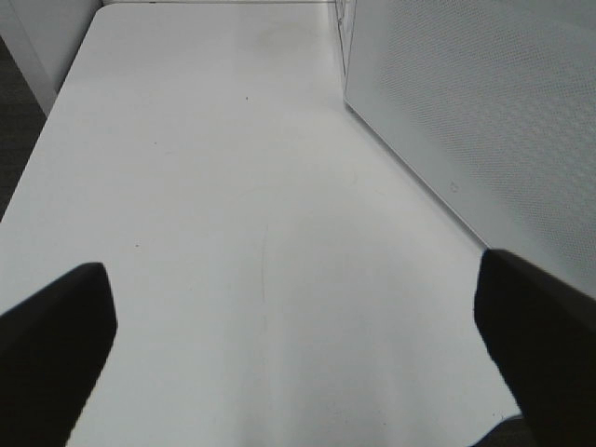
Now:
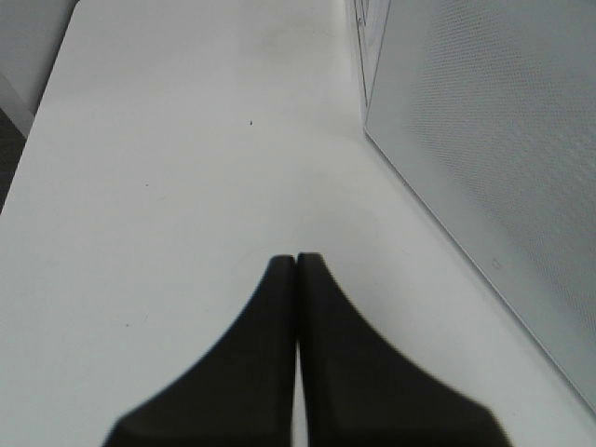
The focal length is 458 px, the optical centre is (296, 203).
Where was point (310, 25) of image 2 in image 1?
[298, 28]
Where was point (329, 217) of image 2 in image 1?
[314, 166]
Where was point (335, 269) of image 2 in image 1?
[320, 204]
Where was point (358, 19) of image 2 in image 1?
[339, 19]
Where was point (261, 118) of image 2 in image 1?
[256, 95]
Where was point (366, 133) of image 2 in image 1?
[346, 103]
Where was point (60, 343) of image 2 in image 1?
[79, 259]
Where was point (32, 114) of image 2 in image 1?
[55, 93]
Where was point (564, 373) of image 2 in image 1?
hidden
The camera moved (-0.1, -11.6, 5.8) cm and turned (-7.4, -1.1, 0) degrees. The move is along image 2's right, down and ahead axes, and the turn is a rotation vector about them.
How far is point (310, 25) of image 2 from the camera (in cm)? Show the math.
Match in image 1: (298, 28)
Lens distortion: small
With the camera's turn undone = (298, 28) rotated by (7.4, 1.1, 0) degrees = (307, -44)
Parallax in y = -44 − 25 = -69 px
Pixels from centre = -44 − 203 = -247 px
Depth = (focal length × move down − pixels from centre × move ahead) ÷ parallax = (458 × (-11.6) − (-247) × 5.8) ÷ (-69) = (-5312.8 − (-1432.6)) ÷ (-69) = -3880.2 ÷ (-69) = 56.2 cm
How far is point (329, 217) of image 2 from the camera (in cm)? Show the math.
Match in image 1: (314, 166)
Lens distortion: small
With the camera's turn undone = (314, 166) rotated by (7.4, 1.1, 0) degrees = (323, 105)
Parallax in y = 105 − 217 = -112 px
Pixels from centre = 105 − 203 = -98 px
Depth = (focal length × move down − pixels from centre × move ahead) ÷ parallax = (458 × (-11.6) − (-98) × 5.8) ÷ (-112) = (-5312.8 − (-568.4)) ÷ (-112) = -4744.4 ÷ (-112) = 42.4 cm
